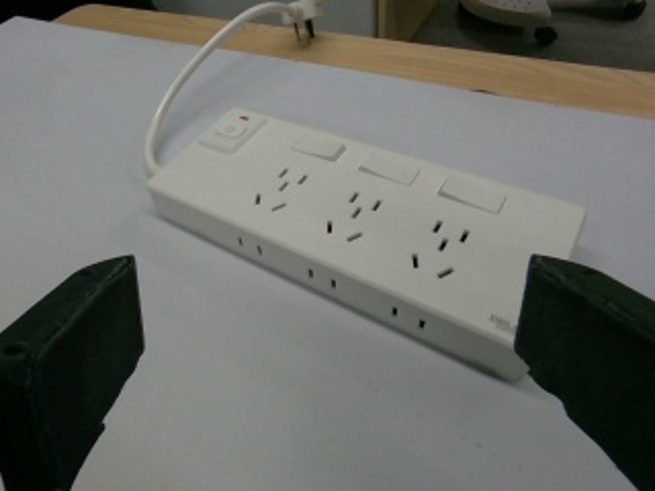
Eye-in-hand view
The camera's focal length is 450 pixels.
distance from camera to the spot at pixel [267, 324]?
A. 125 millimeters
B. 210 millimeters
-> B.
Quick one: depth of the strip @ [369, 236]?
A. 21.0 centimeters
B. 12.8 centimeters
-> A.
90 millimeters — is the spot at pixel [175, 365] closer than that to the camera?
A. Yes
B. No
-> B.
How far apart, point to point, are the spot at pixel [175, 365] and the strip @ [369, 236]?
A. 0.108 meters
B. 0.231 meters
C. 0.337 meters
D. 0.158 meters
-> A.
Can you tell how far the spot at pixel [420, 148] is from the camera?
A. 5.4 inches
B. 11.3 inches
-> B.
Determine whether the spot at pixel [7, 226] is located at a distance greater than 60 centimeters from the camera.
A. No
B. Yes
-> A.
